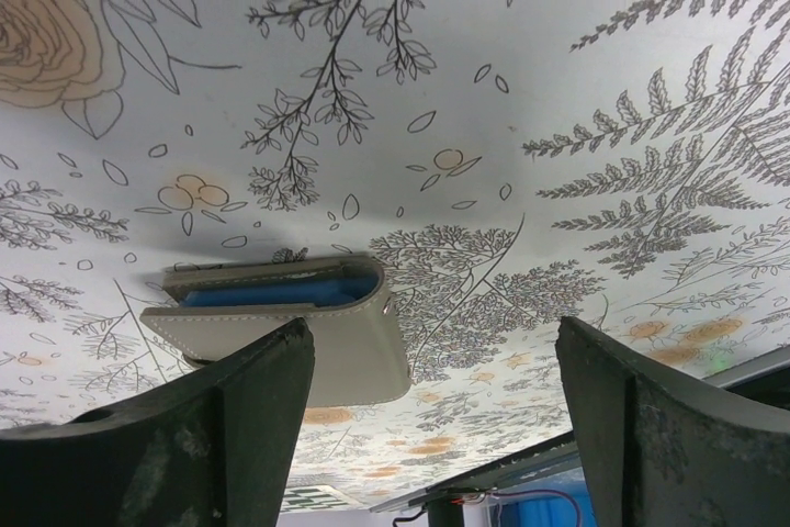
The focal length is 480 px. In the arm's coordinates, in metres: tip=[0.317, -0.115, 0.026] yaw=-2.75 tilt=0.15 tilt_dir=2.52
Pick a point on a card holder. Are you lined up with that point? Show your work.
Card holder: at (360, 368)
Where the gripper would land: (433, 263)
Gap right in the image ≈ -0.032 m
Gap up in the image ≈ -0.046 m
Image right, in the arm's axes = (cos(yaw), sin(yaw)) = (cos(-2.75), sin(-2.75)) = (-0.924, -0.382)
Image up, in the arm's axes = (-sin(yaw), cos(yaw)) = (0.382, -0.924)
Move = gap right × image right + gap up × image up = -0.032 × (-0.924, -0.382) + (-0.046) × (0.382, -0.924) = (0.012, 0.055) m
Target = tip + move = (0.317, -0.115) + (0.012, 0.055) = (0.329, -0.060) m
Length of the move = √(0.012² + 0.055²) = 0.056 m
Lined up (within 0.02 m)? 0.056 ≥ 0.02, so no
